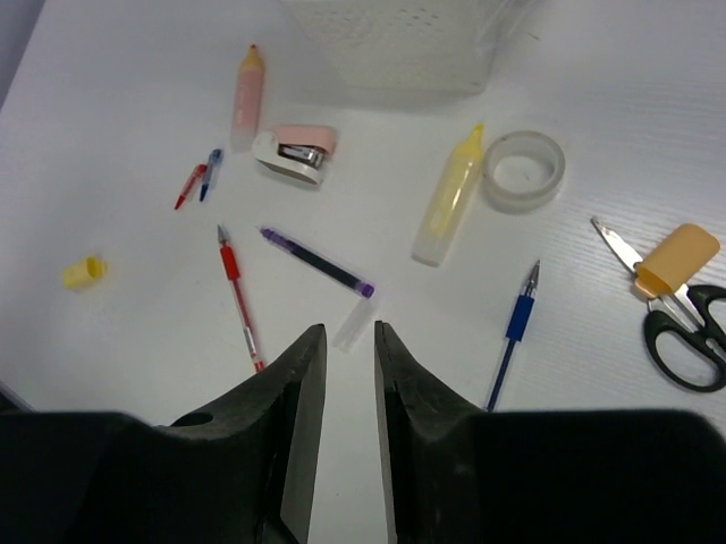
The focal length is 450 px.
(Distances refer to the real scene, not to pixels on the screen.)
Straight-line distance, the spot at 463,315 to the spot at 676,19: 9.2 inches.
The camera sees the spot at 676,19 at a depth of 11.2 inches.
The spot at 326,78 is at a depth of 15.1 inches.
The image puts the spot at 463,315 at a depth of 11.9 inches.
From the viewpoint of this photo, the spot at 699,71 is 10.8 inches away.
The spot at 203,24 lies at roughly 18.0 inches from the camera.
